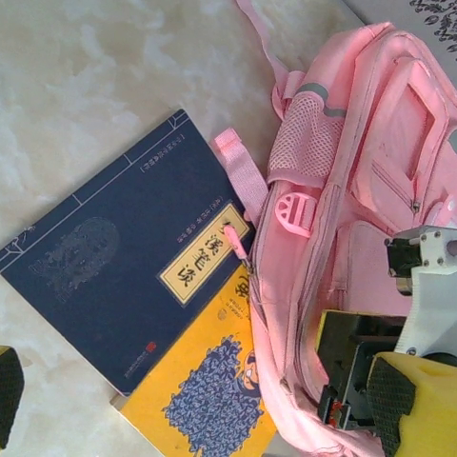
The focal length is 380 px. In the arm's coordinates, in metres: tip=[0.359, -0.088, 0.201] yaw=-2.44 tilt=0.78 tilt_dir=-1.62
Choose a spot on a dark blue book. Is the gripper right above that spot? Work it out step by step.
Dark blue book: pixel (117, 257)
Spot straight below the gripper: (41, 302)
Offset right in the image ~ 0.051 m
Offset up in the image ~ 0.031 m
Image right, in the arm's axes = (cos(yaw), sin(yaw)) = (cos(-2.44), sin(-2.44)) = (-0.764, -0.645)
Image up, in the arm's axes = (-sin(yaw), cos(yaw)) = (0.645, -0.764)
Move = offset right * image right + offset up * image up = 0.051 * (-0.764, -0.645) + 0.031 * (0.645, -0.764) = (-0.019, -0.057) m
Goal = tip + move = (0.359, -0.088) + (-0.019, -0.057) = (0.340, -0.145) m
Distance to move = sqrt((-0.019)**2 + (-0.057)**2) = 0.060 m
Lined up (within 0.02 m)? 0.060 >= 0.02, so no
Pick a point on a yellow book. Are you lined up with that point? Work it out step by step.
Yellow book: pixel (212, 381)
Spot straight below the gripper: (41, 302)
Offset right in the image ~ 0.131 m
Offset up in the image ~ -0.068 m
Image right, in the arm's axes = (cos(yaw), sin(yaw)) = (cos(-2.44), sin(-2.44)) = (-0.764, -0.645)
Image up, in the arm's axes = (-sin(yaw), cos(yaw)) = (0.645, -0.764)
Move = offset right * image right + offset up * image up = 0.131 * (-0.764, -0.645) + (-0.068) * (0.645, -0.764) = (-0.144, -0.033) m
Goal = tip + move = (0.359, -0.088) + (-0.144, -0.033) = (0.215, -0.121) m
Distance to move = sqrt((-0.144)**2 + (-0.033)**2) = 0.148 m
Lined up (within 0.02 m)? 0.148 >= 0.02, so no
